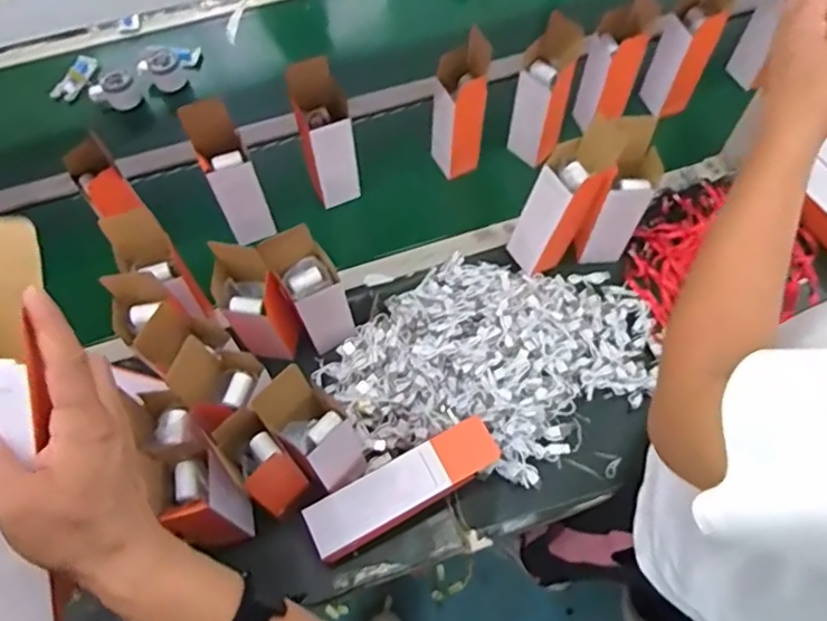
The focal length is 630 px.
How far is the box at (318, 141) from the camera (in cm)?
95.0
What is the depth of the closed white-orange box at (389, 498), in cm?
77.5
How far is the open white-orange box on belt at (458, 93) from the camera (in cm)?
98.5
